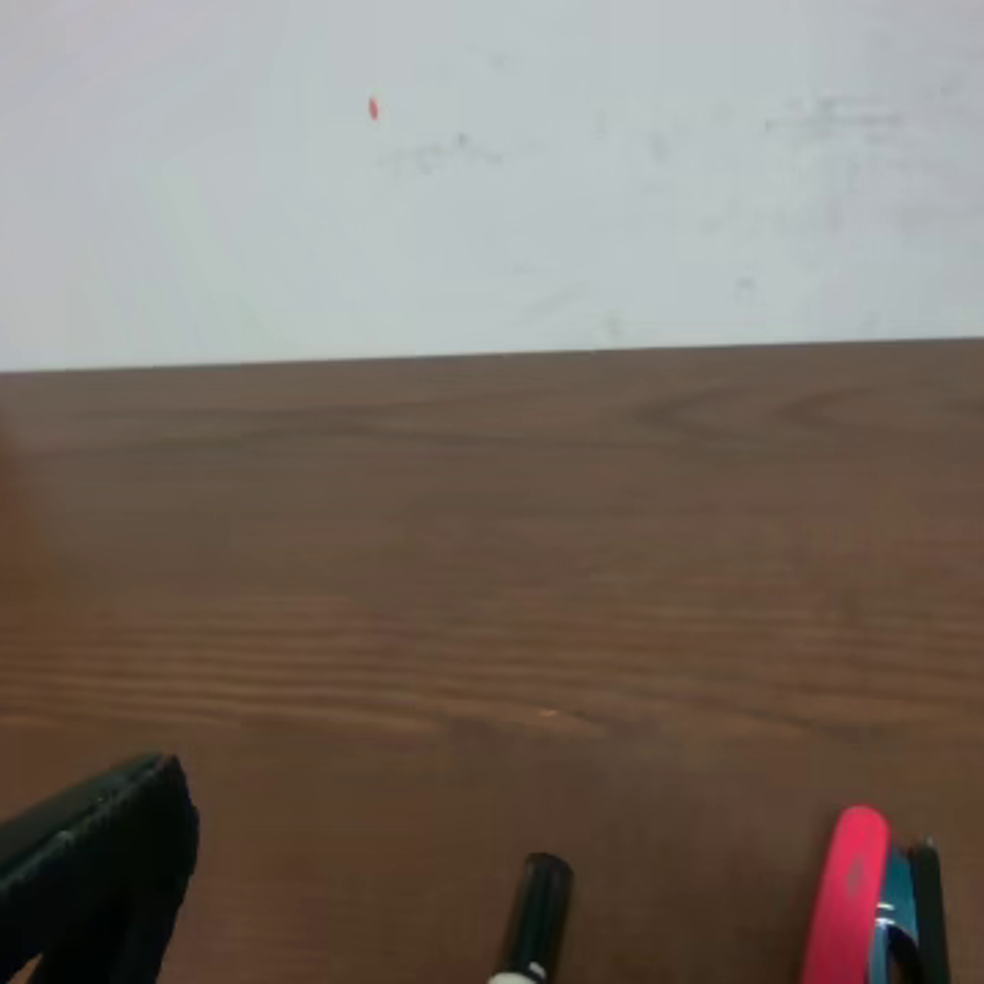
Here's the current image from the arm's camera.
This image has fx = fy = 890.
Q1. So how far away from us is the black marker in this picture?
A1. 25.7 cm.

Q2. What planar nudge makes the fingers point straight at the black marker?
A2. 1.5 cm to the left / 14.4 cm down.

